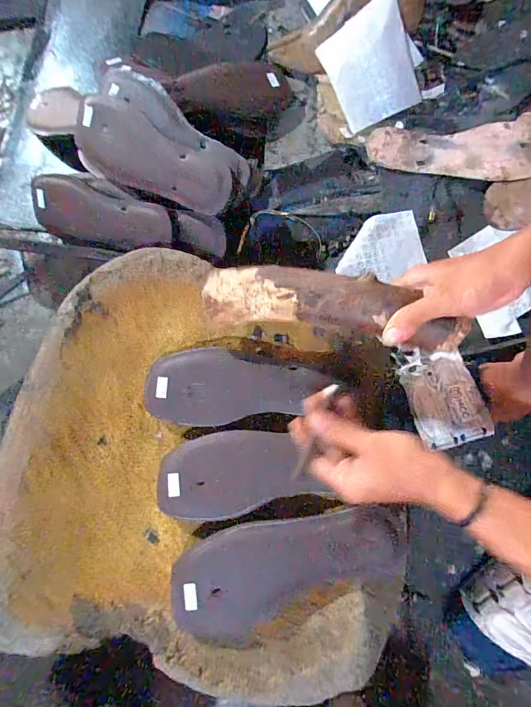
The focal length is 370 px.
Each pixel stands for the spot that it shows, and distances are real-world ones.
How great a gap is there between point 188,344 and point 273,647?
0.345 meters

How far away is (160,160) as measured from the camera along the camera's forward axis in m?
0.469

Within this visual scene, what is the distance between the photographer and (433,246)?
1.712ft

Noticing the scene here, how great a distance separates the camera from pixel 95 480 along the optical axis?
0.435 meters

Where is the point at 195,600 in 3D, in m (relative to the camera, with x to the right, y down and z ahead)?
(-0.073, 0.258, 0.389)

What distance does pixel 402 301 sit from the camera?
340mm

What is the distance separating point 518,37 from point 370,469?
708mm

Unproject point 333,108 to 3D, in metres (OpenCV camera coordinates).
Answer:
(0.105, -0.377, 0.574)

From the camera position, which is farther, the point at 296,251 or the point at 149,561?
the point at 296,251

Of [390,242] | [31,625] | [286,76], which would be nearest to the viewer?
[31,625]

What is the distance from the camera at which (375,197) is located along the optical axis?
543 mm

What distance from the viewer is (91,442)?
44.0cm

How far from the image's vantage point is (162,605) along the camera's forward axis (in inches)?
15.90

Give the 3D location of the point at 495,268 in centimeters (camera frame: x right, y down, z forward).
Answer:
(19.4, -7.2, 31.5)

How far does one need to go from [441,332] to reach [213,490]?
290 millimetres

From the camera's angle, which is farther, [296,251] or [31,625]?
[296,251]

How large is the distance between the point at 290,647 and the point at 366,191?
22.84 inches

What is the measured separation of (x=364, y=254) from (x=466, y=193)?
6.46 inches

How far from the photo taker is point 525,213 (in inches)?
19.66

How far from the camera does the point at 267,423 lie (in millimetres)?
430

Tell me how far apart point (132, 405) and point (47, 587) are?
206 millimetres

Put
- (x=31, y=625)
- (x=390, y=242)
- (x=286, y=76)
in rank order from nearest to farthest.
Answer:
1. (x=31, y=625)
2. (x=390, y=242)
3. (x=286, y=76)

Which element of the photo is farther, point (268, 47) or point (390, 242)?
point (268, 47)
